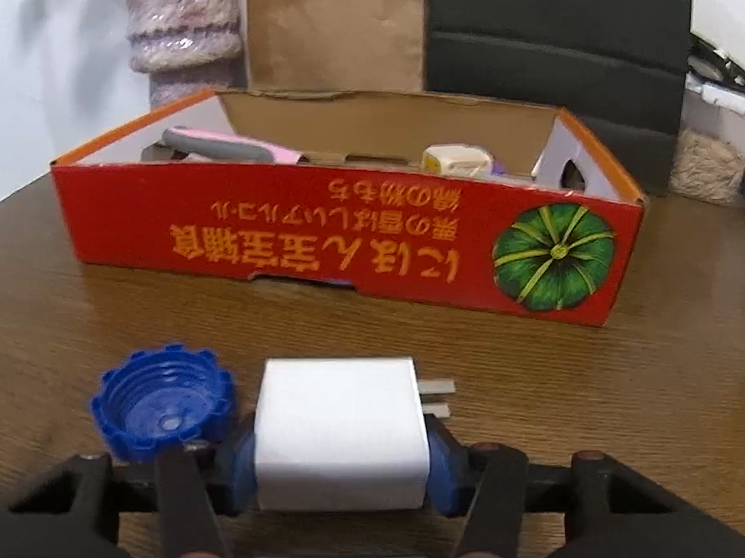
Moving the blue cap at (173, 394) the least distance sideways to touch a side border, which border, right or left, would it touch?
Left.
Counting objects from the left edge of the photo, would the blue cap at (173, 394) be counted before the white block at (338, 426)?
Yes.
